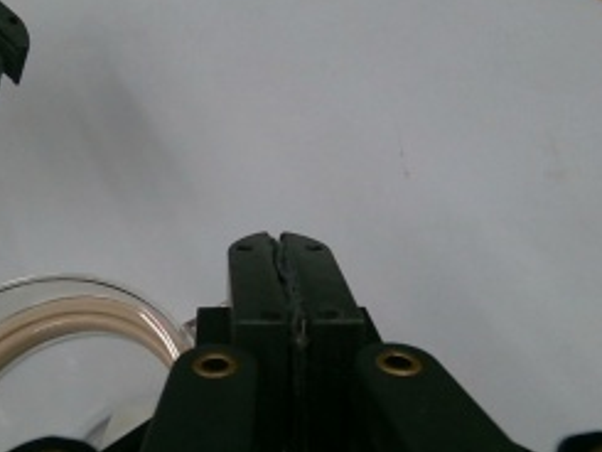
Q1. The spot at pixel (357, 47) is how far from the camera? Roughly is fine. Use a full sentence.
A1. Along the camera's viewing axis, the spot at pixel (357, 47) is 34 centimetres out.

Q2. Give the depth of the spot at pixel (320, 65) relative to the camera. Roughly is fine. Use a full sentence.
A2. From the lens, the spot at pixel (320, 65) is about 33 centimetres away.

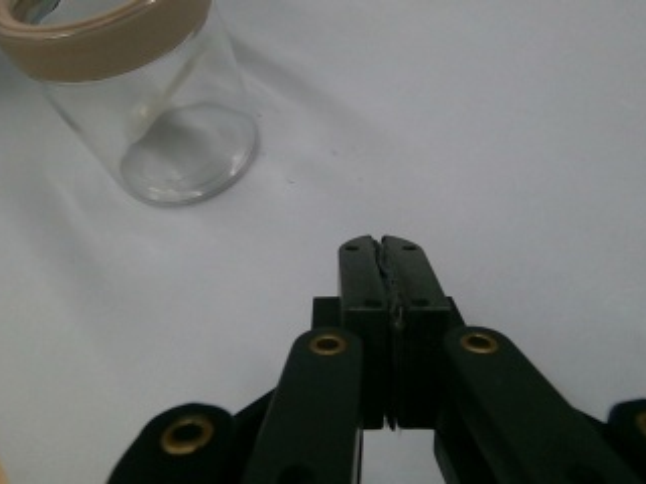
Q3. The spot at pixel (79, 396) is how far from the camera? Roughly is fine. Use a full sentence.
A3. Along the camera's viewing axis, the spot at pixel (79, 396) is 17 centimetres out.

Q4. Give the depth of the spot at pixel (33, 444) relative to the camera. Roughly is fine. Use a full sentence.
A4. From the lens, the spot at pixel (33, 444) is about 17 centimetres away.

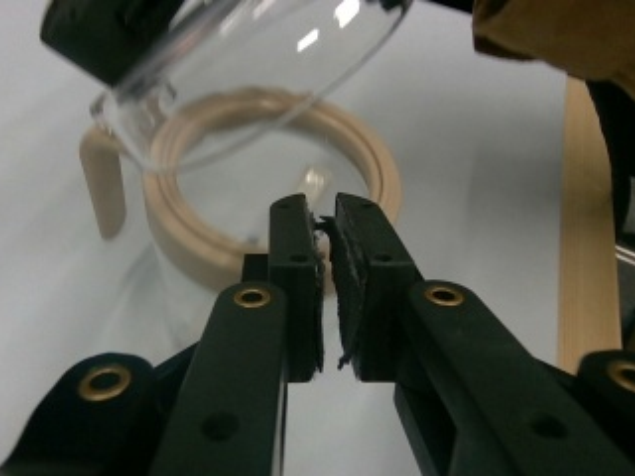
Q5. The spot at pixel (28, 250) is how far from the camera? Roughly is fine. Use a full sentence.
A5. Along the camera's viewing axis, the spot at pixel (28, 250) is 20 centimetres out.

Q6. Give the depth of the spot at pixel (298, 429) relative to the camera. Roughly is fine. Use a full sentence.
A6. From the lens, the spot at pixel (298, 429) is about 18 centimetres away.

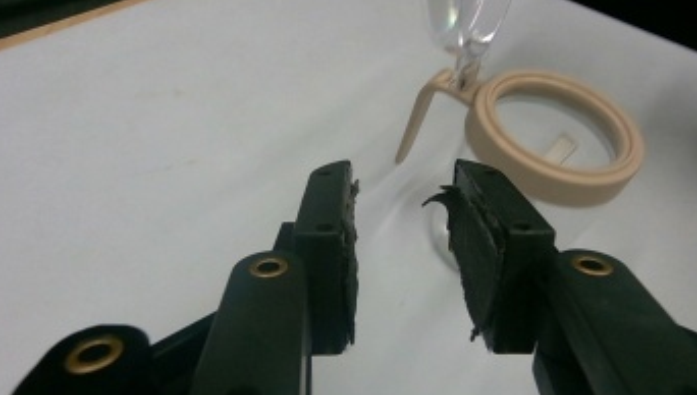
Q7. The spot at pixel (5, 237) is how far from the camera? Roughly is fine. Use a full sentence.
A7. Along the camera's viewing axis, the spot at pixel (5, 237) is 23 centimetres out.

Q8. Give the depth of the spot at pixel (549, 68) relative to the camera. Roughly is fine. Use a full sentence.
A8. From the lens, the spot at pixel (549, 68) is about 42 centimetres away.

